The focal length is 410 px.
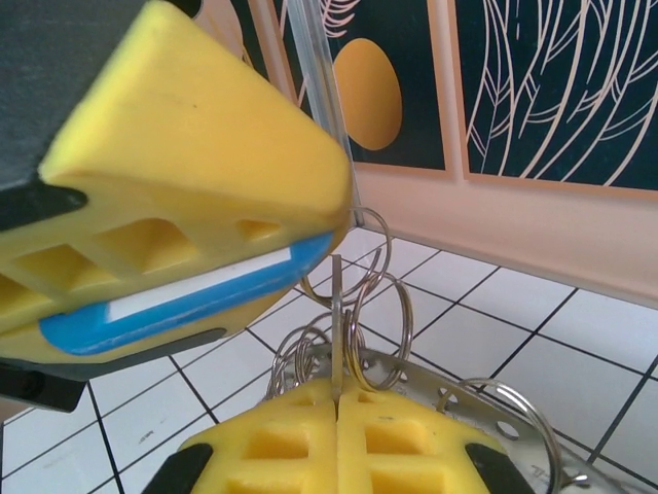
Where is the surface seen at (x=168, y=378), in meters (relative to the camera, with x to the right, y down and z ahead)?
(-0.201, 0.159, 0.506)

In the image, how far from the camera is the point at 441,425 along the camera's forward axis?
0.068 meters

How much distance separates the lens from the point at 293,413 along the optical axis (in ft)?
0.240

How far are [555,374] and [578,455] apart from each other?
3.34 inches

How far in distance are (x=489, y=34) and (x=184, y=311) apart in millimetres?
533

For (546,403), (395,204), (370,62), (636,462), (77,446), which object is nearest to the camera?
(636,462)

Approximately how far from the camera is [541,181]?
1.650ft

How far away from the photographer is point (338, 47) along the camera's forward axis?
2.211 ft

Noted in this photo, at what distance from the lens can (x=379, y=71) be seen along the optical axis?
62.9 centimetres

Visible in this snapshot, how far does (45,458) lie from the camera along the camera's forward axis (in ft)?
1.417

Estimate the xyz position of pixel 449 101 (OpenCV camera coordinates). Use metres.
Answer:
(0.166, -0.206, 0.556)

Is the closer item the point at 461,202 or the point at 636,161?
the point at 636,161

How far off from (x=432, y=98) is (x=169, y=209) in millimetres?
592

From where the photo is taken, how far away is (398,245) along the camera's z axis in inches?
26.59

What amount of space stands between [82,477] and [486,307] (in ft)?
1.539

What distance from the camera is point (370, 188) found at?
30.43 inches

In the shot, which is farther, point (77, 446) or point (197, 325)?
point (77, 446)

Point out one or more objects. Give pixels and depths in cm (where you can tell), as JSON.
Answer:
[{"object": "thin metal strip", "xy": [338, 329]}, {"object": "blue key", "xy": [186, 298], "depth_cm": 6.0}, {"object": "perforated metal plate", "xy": [468, 395]}]
